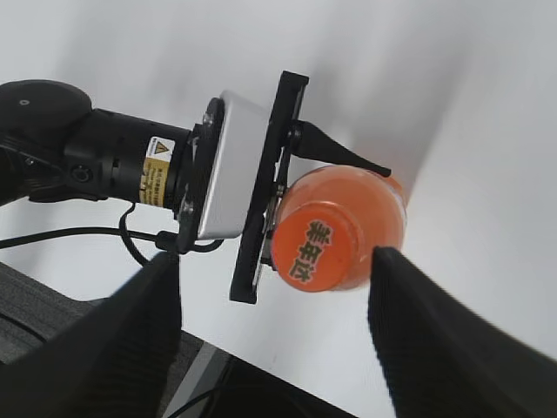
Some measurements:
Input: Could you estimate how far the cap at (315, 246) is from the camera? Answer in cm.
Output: 14.4
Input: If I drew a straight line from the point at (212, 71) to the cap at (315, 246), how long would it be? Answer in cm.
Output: 30.9
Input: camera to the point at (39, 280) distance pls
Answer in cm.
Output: 48.5
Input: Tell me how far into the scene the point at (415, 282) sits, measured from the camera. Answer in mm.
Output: 96
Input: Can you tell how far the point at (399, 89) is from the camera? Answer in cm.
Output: 35.8
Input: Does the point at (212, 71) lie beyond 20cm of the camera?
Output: yes
